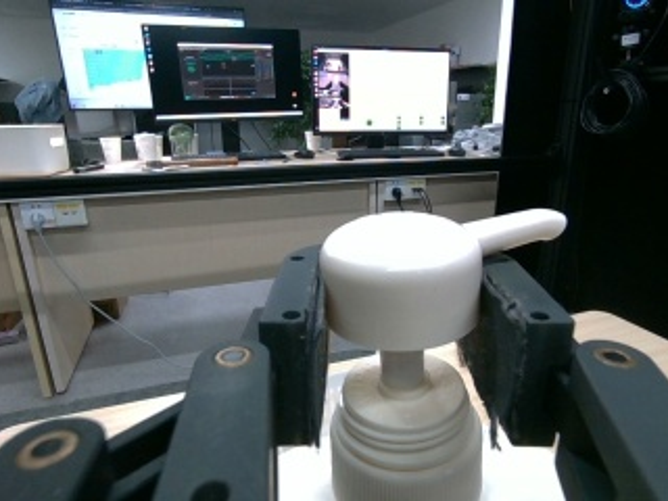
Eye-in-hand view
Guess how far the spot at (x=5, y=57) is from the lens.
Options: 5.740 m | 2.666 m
5.740 m
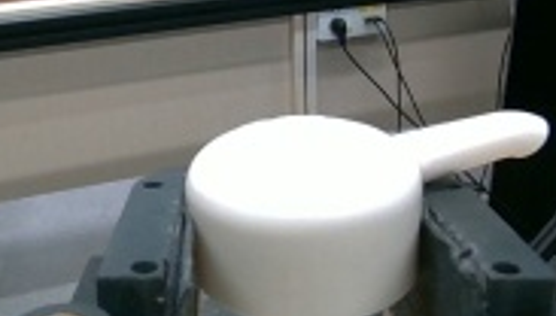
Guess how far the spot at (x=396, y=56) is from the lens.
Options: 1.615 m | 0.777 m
1.615 m
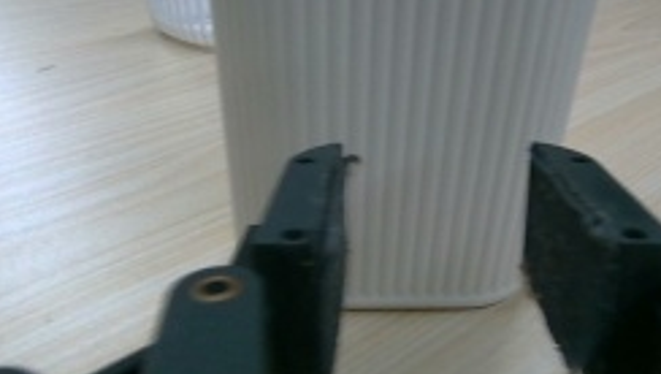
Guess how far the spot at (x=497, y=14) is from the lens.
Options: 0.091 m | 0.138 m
0.138 m
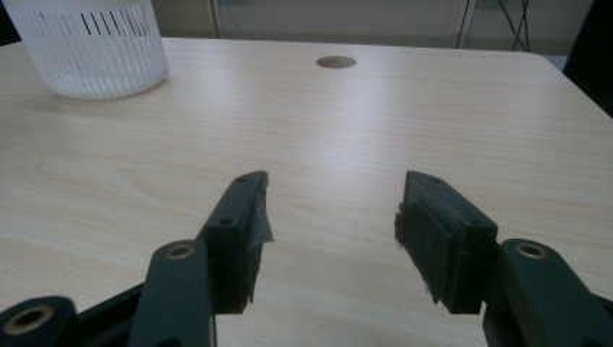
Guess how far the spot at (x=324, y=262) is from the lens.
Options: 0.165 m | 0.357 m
0.165 m
